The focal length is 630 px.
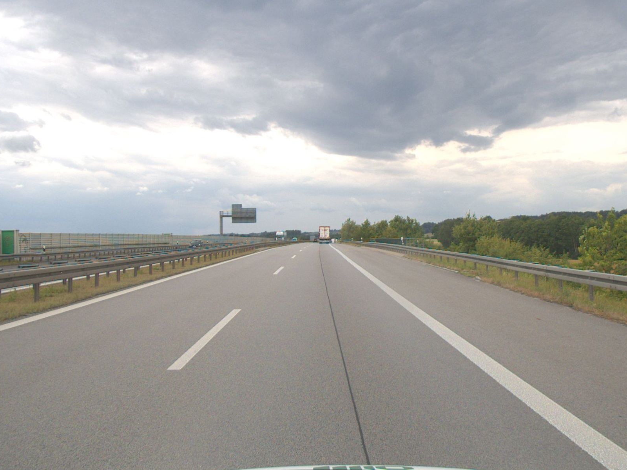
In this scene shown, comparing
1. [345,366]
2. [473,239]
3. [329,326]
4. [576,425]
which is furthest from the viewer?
[473,239]

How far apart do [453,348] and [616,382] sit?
2.32m

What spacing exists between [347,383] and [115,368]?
2.74 meters

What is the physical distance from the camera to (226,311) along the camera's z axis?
12884mm

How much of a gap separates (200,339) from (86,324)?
9.21 ft

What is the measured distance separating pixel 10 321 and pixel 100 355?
13.9 ft

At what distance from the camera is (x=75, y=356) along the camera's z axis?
26.7 feet

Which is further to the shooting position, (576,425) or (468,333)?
(468,333)

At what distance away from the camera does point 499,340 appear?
932cm

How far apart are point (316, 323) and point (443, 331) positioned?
2223 mm

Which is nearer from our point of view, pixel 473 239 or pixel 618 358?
pixel 618 358

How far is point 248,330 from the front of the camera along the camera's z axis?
33.6ft

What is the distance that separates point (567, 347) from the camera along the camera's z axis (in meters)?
8.80

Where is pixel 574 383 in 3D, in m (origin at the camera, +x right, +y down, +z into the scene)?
(2.72, 1.48, 6.55)

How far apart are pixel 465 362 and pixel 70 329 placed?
644 centimetres

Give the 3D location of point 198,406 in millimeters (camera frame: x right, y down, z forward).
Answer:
(-1030, 1469, 5730)

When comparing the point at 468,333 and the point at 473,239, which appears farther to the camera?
the point at 473,239

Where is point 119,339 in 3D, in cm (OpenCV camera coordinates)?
(-286, 147, 945)

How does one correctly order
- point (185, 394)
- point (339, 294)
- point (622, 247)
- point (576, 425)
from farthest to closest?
point (622, 247) → point (339, 294) → point (185, 394) → point (576, 425)

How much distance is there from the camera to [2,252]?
4881 cm

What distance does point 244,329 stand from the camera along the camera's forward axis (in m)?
10.4

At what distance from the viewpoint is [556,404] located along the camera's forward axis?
578 centimetres

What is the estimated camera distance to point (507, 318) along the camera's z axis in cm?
1188
